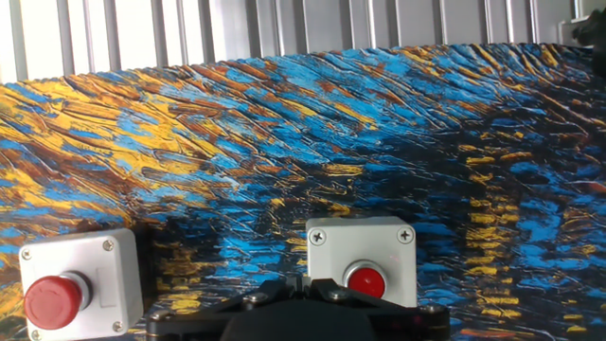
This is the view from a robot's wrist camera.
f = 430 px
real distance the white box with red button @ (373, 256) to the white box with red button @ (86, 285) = 19.8 cm
